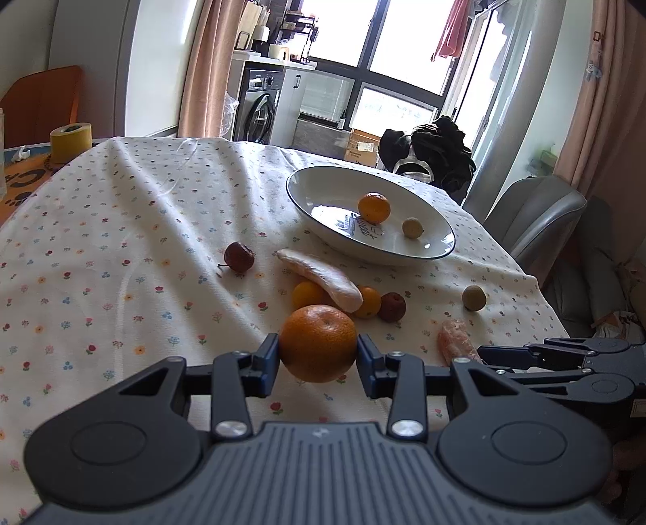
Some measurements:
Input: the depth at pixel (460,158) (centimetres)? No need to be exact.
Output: 115 centimetres.
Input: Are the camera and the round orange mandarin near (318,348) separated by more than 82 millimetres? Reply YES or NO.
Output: YES.
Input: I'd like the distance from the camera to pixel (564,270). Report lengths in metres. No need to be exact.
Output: 1.07 metres.
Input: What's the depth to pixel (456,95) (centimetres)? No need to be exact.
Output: 213 centimetres.
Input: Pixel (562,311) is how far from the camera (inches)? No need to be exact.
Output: 40 inches.
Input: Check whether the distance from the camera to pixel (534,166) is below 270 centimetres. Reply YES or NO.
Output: YES.
